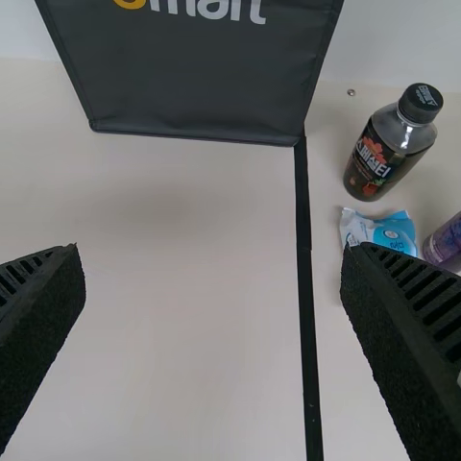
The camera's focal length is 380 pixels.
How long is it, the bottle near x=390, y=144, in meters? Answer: Around 0.17 meters
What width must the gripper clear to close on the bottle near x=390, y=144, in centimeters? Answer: Around 7 centimeters
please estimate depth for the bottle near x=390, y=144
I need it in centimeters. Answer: Around 41 centimeters
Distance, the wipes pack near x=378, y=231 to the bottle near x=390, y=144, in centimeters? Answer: Around 10 centimeters
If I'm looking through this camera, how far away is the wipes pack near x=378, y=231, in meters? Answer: Around 0.43 meters
